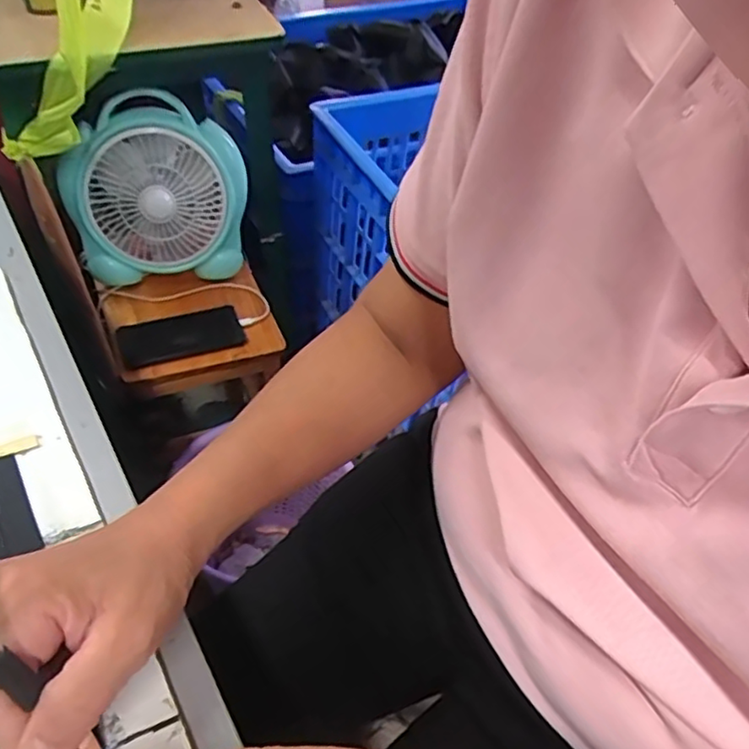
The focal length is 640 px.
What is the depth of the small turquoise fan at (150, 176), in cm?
88.5
